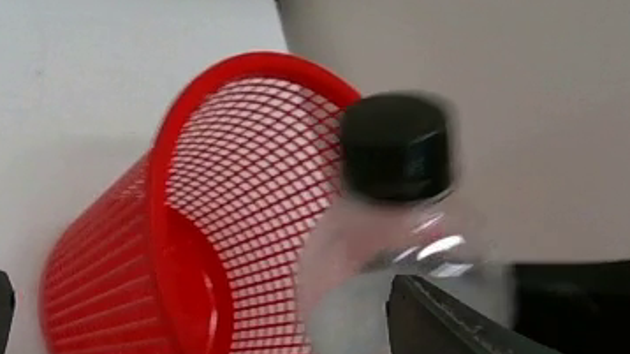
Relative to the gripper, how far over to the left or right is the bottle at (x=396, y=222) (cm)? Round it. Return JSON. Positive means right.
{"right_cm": 6}
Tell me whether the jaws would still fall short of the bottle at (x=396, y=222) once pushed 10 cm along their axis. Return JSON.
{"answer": false}
